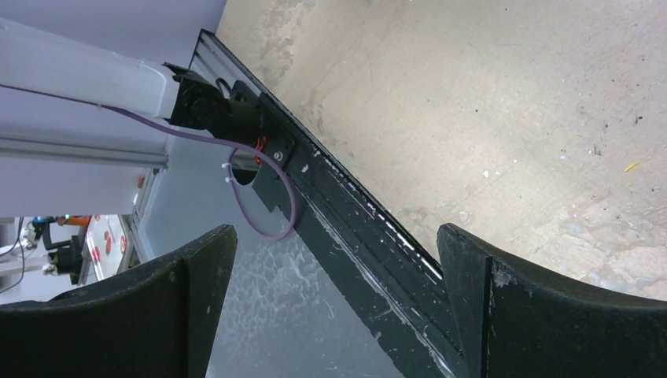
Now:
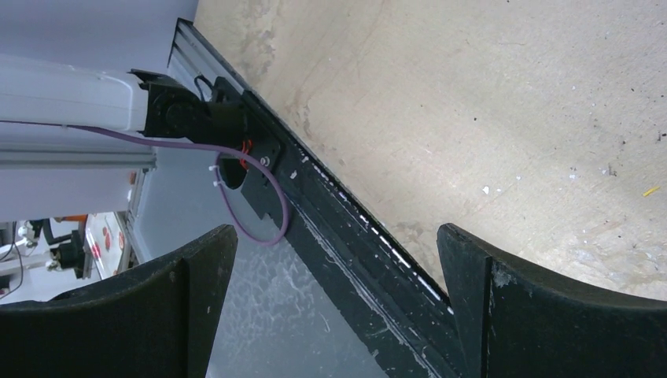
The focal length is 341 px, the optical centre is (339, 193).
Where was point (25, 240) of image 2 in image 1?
[25, 242]
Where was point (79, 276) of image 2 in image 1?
[74, 282]
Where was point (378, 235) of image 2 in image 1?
[384, 220]
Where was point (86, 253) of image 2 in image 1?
[84, 259]
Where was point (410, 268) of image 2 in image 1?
[414, 251]
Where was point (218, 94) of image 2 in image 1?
[236, 95]
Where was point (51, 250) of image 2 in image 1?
[49, 254]
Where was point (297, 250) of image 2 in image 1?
[305, 240]
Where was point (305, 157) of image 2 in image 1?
[317, 151]
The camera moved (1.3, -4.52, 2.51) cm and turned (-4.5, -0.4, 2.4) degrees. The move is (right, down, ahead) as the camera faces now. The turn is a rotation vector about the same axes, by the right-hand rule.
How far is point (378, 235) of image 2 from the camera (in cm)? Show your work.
Same point in image 1: (384, 220)
Lens distortion: small
With the camera's turn undone = (384, 220) rotated by (4.5, 0.4, -2.4) degrees = (387, 191)
Parallax in y = 191 - 235 = -44 px
Pixels from centre = 191 - 193 = -2 px
Depth = (focal length · move down - pixels from centre · move ahead) / parallax = (341 · (-4.52) - (-2) · 2.51) / (-44) = (-1541.32 - (-5.02)) / (-44) = -1536.3 / (-44) = 34.9 cm
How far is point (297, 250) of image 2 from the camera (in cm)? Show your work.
Same point in image 1: (305, 240)
Lens distortion: small
With the camera's turn undone = (305, 240) rotated by (4.5, 0.4, -2.4) degrees = (309, 214)
Parallax in y = 214 - 250 = -36 px
Pixels from centre = 214 - 193 = 21 px
Depth = (focal length · move down - pixels from centre · move ahead) / parallax = (341 · (-4.52) - 21 · 2.51) / (-36) = (-1541.32 - 52.71) / (-36) = -1594.03 / (-36) = 44.3 cm
